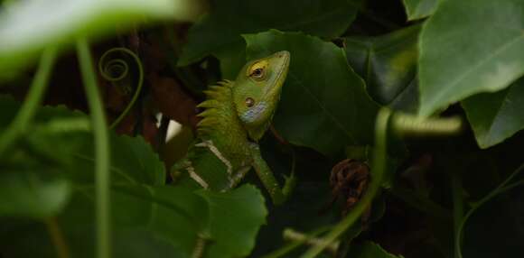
Operator: Is the green leaf at (317, 93) nearer the camera than the spot at pixel (162, 116) is?
Robot: yes
Operator: Which is nearer to us in this shot, the spot at pixel (304, 59) or the spot at pixel (459, 84)?
Robot: Depth-wise, of the spot at pixel (304, 59) and the spot at pixel (459, 84), the nearer is the spot at pixel (459, 84).
Operator: distance camera the spot at pixel (401, 99)
Give it in millimetres.
Robot: Along the camera's viewing axis, the spot at pixel (401, 99) is 493 millimetres out.
Operator: what's the real distance the green leaf at (317, 93) to the spot at pixel (459, 84)
Give it in millimetres.
Robot: Measured in 3D, the distance from the green leaf at (317, 93) to the spot at pixel (459, 84) is 99 millimetres.
Operator: Judging from the image, how far is the spot at pixel (401, 99) from the spot at pixel (162, 116) (millimetres)?
Robot: Measured in 3D, the distance from the spot at pixel (401, 99) to the spot at pixel (162, 116) is 131 millimetres.
